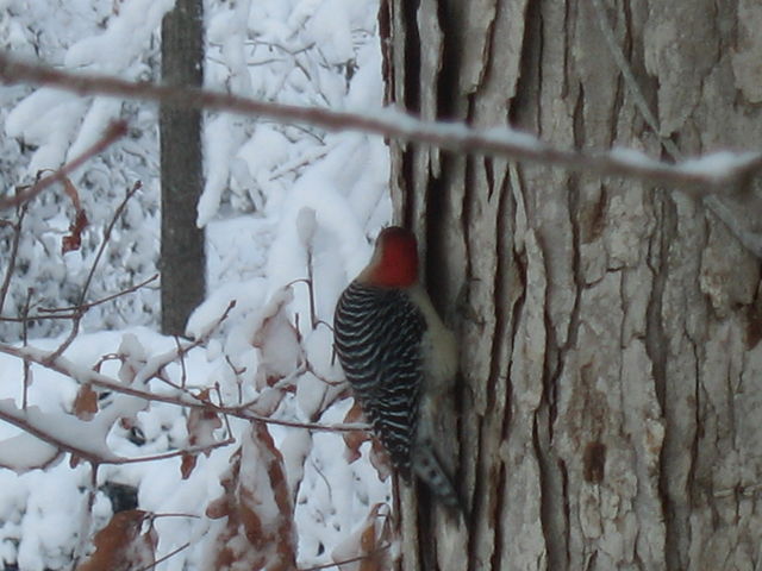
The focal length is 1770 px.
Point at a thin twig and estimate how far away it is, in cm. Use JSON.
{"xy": [91, 274], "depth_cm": 123.7}
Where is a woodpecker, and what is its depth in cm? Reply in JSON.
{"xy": [398, 359], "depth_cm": 130.0}
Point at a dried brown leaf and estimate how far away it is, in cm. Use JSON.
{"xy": [77, 219], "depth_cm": 139.4}
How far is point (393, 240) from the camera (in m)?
1.191
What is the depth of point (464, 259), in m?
1.121
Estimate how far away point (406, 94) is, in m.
1.142
